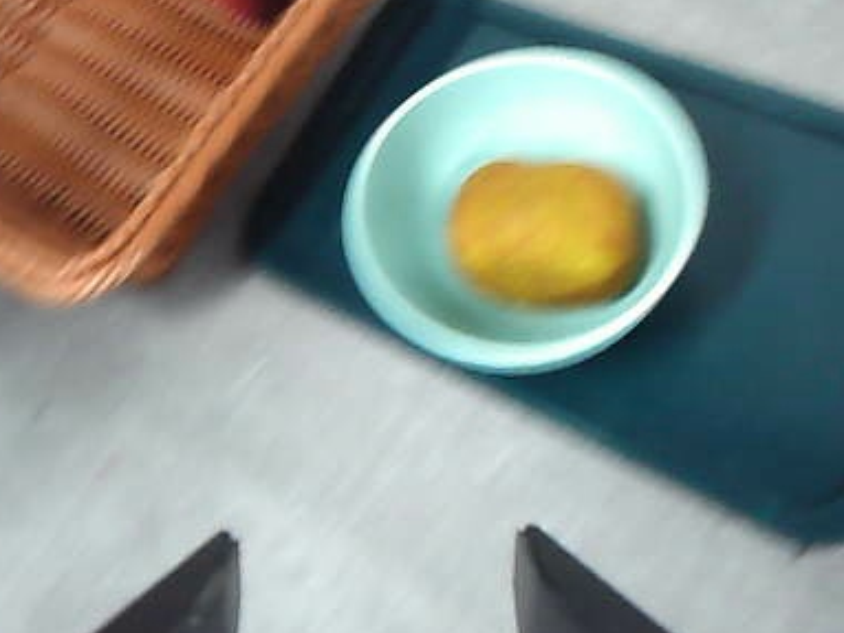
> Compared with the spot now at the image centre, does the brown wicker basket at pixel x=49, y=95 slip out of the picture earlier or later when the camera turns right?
Earlier.
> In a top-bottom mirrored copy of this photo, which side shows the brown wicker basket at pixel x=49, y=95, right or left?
Left.
